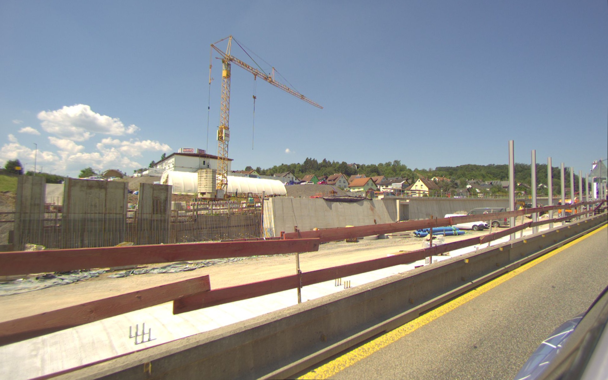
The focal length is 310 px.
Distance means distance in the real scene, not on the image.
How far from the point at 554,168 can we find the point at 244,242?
26.3m

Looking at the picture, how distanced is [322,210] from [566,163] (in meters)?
23.7

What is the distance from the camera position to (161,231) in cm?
2732

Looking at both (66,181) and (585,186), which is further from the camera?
(585,186)

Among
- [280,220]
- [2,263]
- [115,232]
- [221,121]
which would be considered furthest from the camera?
[221,121]

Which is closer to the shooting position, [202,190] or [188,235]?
[188,235]

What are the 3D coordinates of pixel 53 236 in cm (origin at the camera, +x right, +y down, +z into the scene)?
(-1845, 361, 2349)

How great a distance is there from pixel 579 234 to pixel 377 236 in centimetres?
1755

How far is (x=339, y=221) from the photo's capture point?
39.3 meters

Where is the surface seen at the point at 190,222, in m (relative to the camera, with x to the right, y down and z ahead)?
(-10.64, 3.42, 30.66)

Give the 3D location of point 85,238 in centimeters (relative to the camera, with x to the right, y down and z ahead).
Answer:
(-1619, 382, 2379)

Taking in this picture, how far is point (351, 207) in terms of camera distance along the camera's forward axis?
135 ft

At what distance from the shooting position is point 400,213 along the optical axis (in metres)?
47.8

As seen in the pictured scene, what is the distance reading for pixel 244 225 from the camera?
3465 cm

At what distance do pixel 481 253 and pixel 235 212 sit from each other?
25301 millimetres

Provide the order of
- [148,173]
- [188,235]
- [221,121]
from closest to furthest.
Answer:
[188,235], [221,121], [148,173]

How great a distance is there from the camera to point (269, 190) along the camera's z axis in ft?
231

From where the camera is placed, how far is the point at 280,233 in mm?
32904

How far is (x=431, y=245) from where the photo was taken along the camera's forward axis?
13868 millimetres

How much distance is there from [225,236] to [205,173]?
13.6 m

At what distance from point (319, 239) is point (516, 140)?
1532 centimetres

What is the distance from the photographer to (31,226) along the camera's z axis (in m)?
21.8
